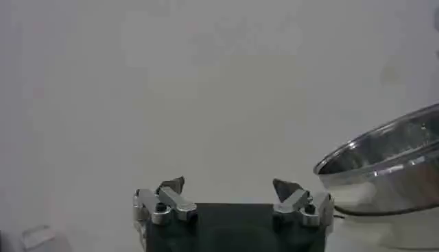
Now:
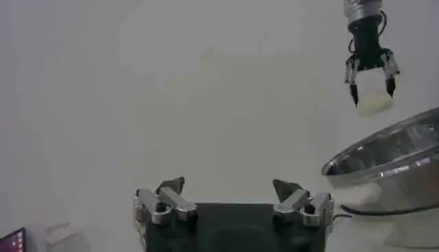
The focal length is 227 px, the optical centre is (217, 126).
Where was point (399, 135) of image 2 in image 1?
[391, 135]
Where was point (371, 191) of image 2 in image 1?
[365, 191]
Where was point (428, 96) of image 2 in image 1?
[417, 97]
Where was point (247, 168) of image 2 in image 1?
[238, 168]
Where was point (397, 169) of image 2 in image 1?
[391, 168]
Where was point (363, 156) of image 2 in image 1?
[356, 155]
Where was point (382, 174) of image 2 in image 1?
[376, 173]
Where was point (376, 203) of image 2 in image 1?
[371, 203]
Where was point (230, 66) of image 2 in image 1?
[222, 62]
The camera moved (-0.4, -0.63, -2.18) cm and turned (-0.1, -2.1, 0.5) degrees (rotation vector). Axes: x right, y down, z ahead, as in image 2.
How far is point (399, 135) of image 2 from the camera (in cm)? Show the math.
Match in image 1: (391, 135)
Lens distortion: small
Without the rotation = (391, 135) rotated by (0.1, 2.1, -0.5) degrees = (405, 133)
Parallax in x = 405 - 399 = 6 px, too small to triangulate
Estimated depth ≈ 51.9 cm
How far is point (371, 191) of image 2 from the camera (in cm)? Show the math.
Match in image 1: (365, 191)
Lens distortion: small
Without the rotation = (365, 191) rotated by (0.1, 2.1, -0.5) degrees = (378, 191)
Parallax in x = 378 - 371 = 7 px, too small to triangulate
Estimated depth ≈ 37.7 cm
